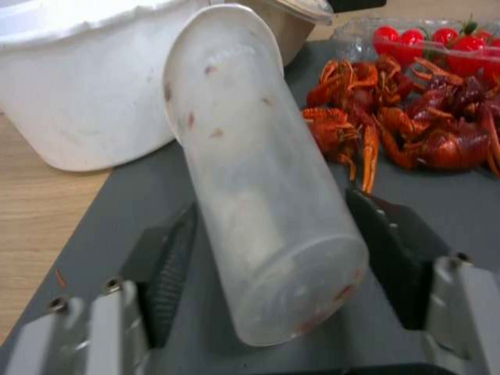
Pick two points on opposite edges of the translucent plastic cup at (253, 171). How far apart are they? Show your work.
Physical size ≈ 6.2 cm
Edges: (194, 190), (319, 151)
Size in pixels = √((319 - 194)² + (190 - 151)²) = 131 px
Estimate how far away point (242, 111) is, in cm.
12.0
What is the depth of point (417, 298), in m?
0.088
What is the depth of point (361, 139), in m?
0.181
